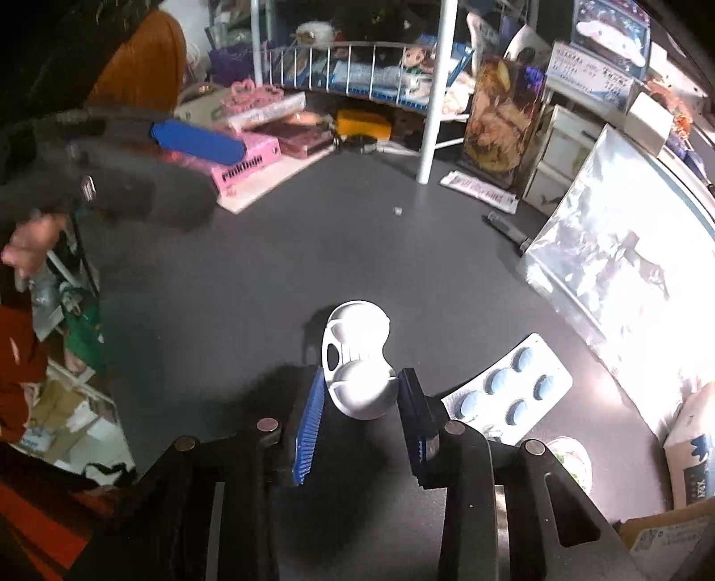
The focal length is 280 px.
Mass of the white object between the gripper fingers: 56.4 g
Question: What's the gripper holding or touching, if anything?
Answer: A small white rounded plastic object

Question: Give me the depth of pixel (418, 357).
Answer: 5.7 inches.

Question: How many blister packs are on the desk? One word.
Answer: One

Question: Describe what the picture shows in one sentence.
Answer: A black gripper with blue pads is around a small white object on a cluttered dark desk, with a blister pack, a clear plastic bag and a white wire rack nearby.

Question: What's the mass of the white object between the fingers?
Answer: The white object's mass is 56.4 g.

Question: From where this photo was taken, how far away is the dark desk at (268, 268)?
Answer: 7.2 inches.

